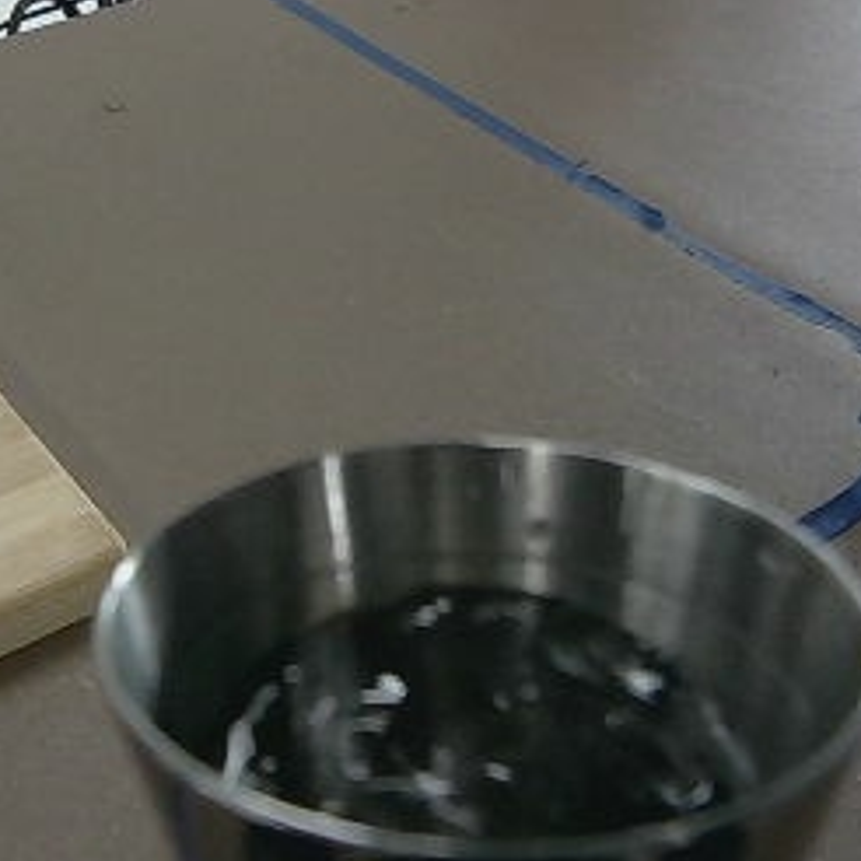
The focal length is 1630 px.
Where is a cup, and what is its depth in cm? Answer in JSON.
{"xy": [491, 719], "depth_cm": 12.5}
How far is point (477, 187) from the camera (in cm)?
58.4
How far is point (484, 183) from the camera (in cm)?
58.7
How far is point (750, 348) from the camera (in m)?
0.50
